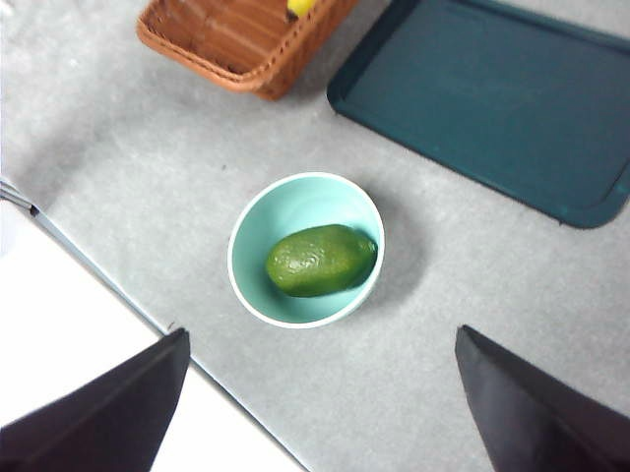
1. How far forward is the bowl at 246,226, measured from the fingertips along where the gripper points?
~222 millimeters.
2. Is the target, the bowl at 246,226, left or right of where the fingers are?
Left.
